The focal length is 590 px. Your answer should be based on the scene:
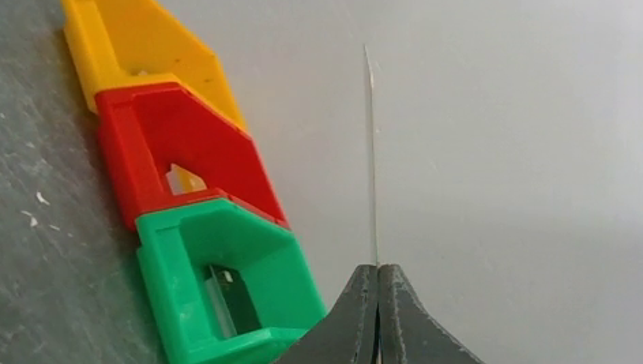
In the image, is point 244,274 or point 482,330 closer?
point 244,274

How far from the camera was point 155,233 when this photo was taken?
1.461ft

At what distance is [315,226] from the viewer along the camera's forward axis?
74.1 centimetres

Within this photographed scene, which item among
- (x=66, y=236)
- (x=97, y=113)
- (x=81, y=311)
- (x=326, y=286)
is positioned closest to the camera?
(x=81, y=311)

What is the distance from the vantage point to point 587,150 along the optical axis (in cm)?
66.5

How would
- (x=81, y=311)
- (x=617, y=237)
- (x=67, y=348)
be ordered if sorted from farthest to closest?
(x=617, y=237) → (x=81, y=311) → (x=67, y=348)

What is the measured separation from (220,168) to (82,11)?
191 millimetres

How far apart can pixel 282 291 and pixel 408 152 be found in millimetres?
245

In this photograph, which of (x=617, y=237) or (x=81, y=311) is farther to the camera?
(x=617, y=237)

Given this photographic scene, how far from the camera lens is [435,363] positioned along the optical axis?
81mm

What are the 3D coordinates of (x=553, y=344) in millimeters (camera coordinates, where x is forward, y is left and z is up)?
(679, -282, -197)

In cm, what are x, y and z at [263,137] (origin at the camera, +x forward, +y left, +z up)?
(75.2, 7.0, 5.5)

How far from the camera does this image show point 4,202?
38.3 centimetres

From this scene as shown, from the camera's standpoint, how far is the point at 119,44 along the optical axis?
1.972ft

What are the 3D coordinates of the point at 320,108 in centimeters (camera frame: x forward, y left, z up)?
(73.5, -0.2, 9.0)

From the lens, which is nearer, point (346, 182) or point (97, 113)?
point (97, 113)

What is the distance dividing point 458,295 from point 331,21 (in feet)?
1.208

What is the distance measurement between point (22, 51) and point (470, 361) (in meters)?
0.506

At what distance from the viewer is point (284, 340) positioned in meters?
0.443

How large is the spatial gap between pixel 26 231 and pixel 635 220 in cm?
61.5

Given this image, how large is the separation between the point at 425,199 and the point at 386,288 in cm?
60.1

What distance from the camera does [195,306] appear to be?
42.8cm

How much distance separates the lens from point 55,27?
0.566 metres
